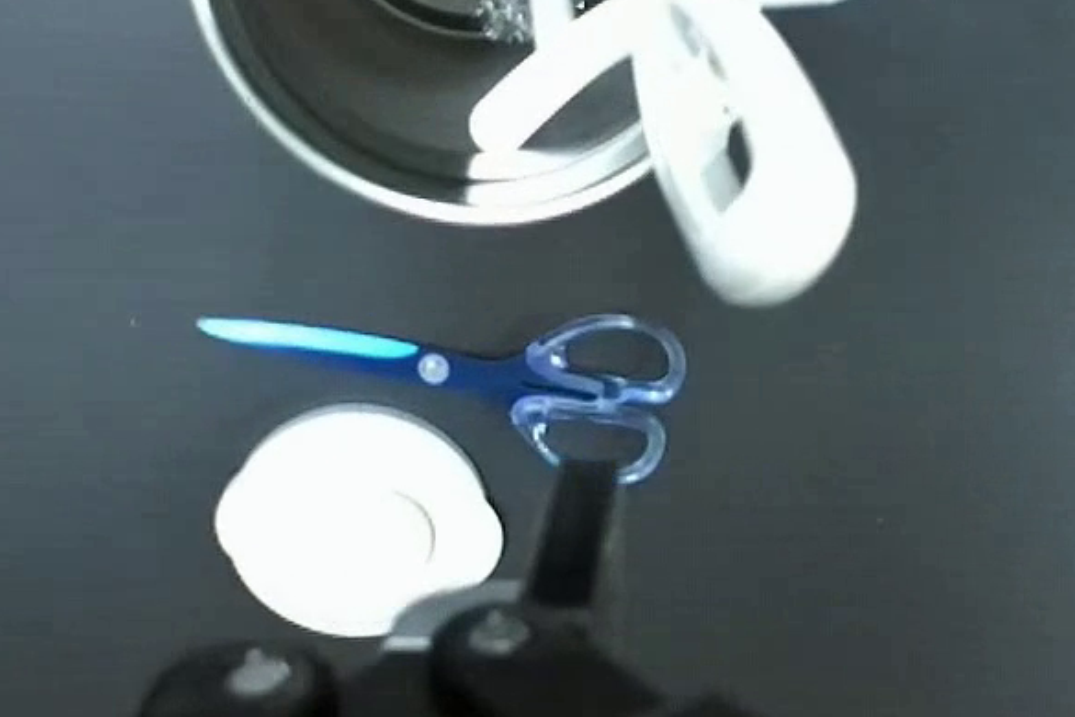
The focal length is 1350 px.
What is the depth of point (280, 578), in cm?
47.1
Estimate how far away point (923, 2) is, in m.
0.45
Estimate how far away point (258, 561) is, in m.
0.47
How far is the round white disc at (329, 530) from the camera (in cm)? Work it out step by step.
True size ≈ 9.1 cm
Endpoints: (239, 578), (469, 456)
Size in the image = √((469 − 239)² + (578 − 456)²) = 260 px
Depth = focal length × true size / size in the image = 1350 × 9.1 / 260 = 47.2 cm
